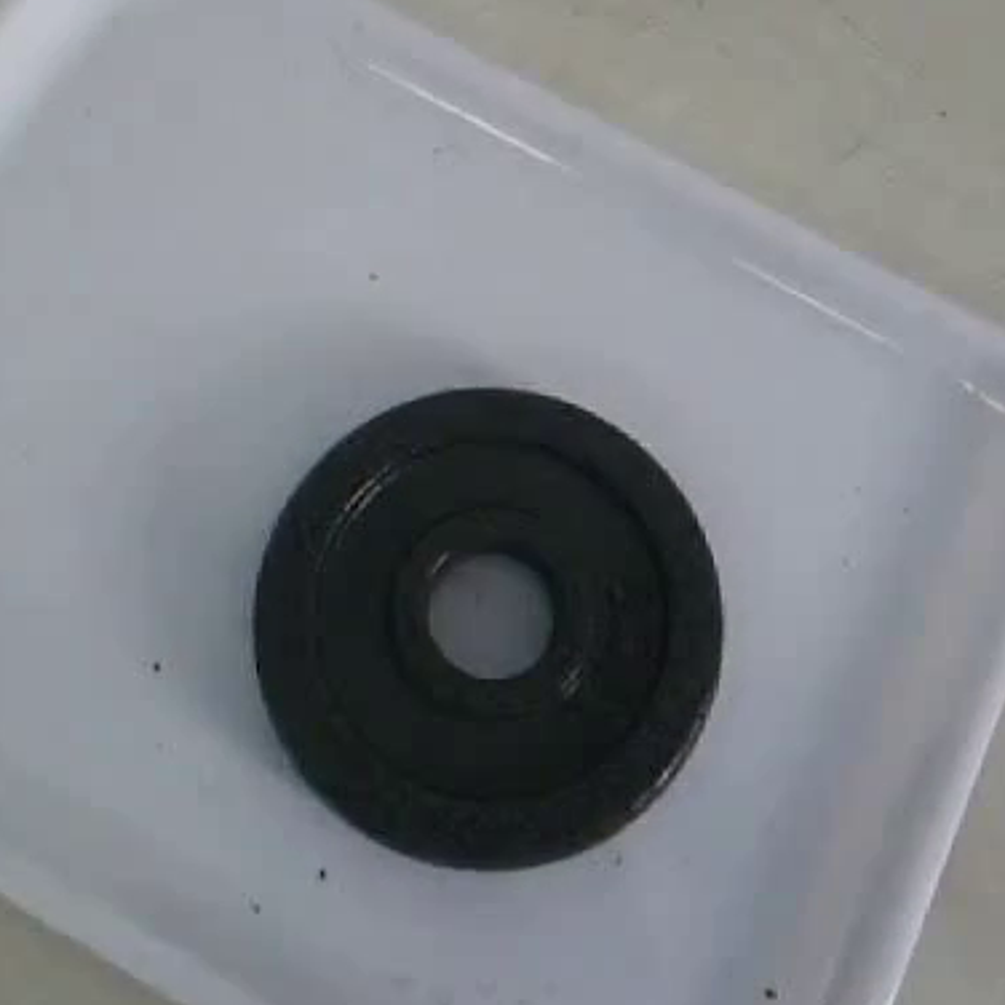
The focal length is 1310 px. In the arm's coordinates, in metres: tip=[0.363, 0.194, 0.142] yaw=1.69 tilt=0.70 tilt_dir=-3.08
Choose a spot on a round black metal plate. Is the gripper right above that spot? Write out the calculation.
Round black metal plate: pixel (471, 771)
Spot straight below the gripper: (474, 778)
Error right in the image ~ 0.000 m
Error up in the image ~ 0.001 m
Image right, in the arm's axes = (cos(yaw), sin(yaw)) = (cos(1.69), sin(1.69)) = (-0.119, 0.993)
Image up, in the arm's axes = (-sin(yaw), cos(yaw)) = (-0.993, -0.119)
Move = error right * image right + error up * image up = 0.000 * (-0.119, 0.993) + 0.001 * (-0.993, -0.119) = (-0.001, 0.000) m
Goal = tip + move = (0.363, 0.194) + (-0.001, 0.000) = (0.362, 0.194) m
Distance to move = sqrt((-0.001)**2 + 0.000**2) = 0.001 m
Lined up (within 0.02 m)? 0.001 < 0.02, so yes
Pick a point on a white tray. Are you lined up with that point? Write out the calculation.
White tray: pixel (199, 209)
Spot straight below the gripper: (474, 778)
Error right in the image ~ -0.066 m
Error up in the image ~ 0.122 m
Image right, in the arm's axes = (cos(yaw), sin(yaw)) = (cos(1.69), sin(1.69)) = (-0.119, 0.993)
Image up, in the arm's axes = (-sin(yaw), cos(yaw)) = (-0.993, -0.119)
Move = error right * image right + error up * image up = -0.066 * (-0.119, 0.993) + 0.122 * (-0.993, -0.119) = (-0.113, -0.080) m
Goal = tip + move = (0.363, 0.194) + (-0.113, -0.080) = (0.250, 0.114) m
Distance to move = sqrt((-0.113)**2 + (-0.080)**2) = 0.138 m
Lined up (within 0.02 m)? 0.138 >= 0.02, so no
